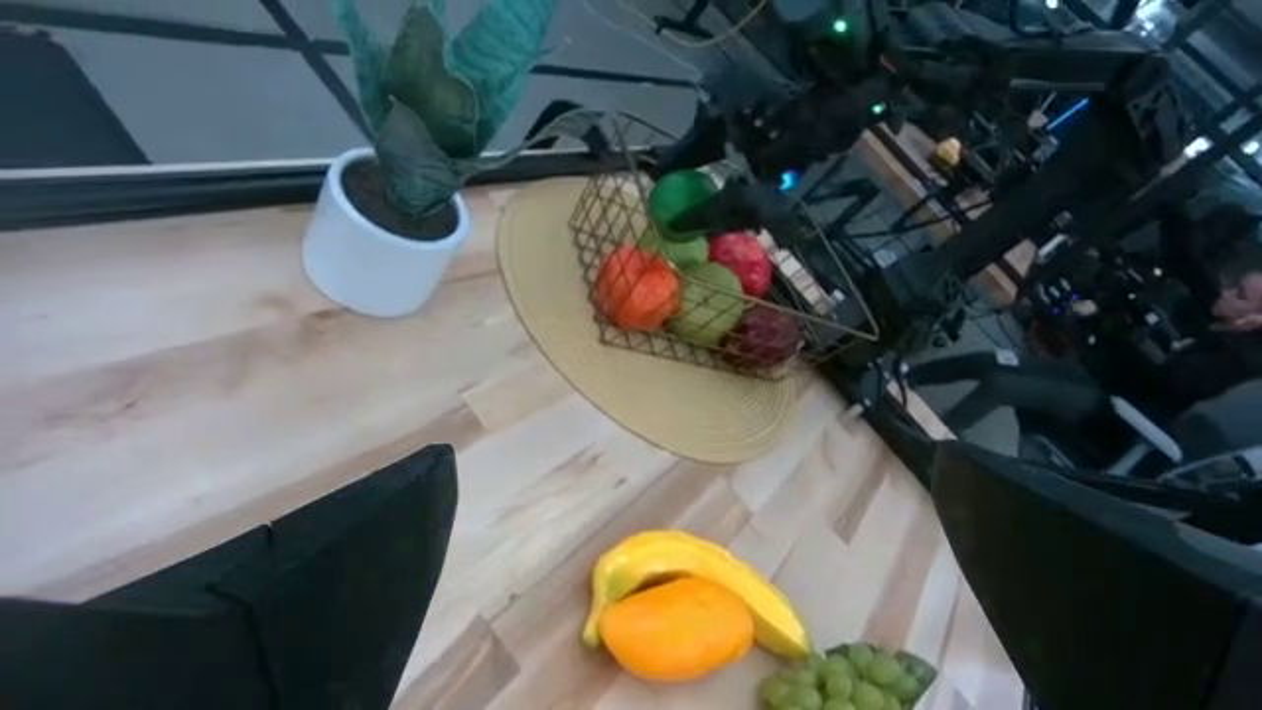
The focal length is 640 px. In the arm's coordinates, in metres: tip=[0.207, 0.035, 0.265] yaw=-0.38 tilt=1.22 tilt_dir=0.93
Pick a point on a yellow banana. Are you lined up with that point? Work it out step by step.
Yellow banana: at (659, 555)
Where the gripper would land, going straight down: below the image
Offset right in the image ≈ 0.181 m
Offset up in the image ≈ 0.149 m
Image right, in the arm's axes = (cos(yaw), sin(yaw)) = (cos(-0.38), sin(-0.38)) = (0.929, -0.371)
Image up, in the arm's axes = (-sin(yaw), cos(yaw)) = (0.371, 0.929)
Move = offset right · image right + offset up · image up = 0.181 · (0.929, -0.371) + 0.149 · (0.371, 0.929) = (0.223, 0.071) m
New position = tip + move = (0.207, 0.035) + (0.223, 0.071) = (0.430, 0.106) m
Length of the move = √(0.223² + 0.071²) = 0.234 m
Lined up (within 0.02 m)? 0.234 ≥ 0.02, so no
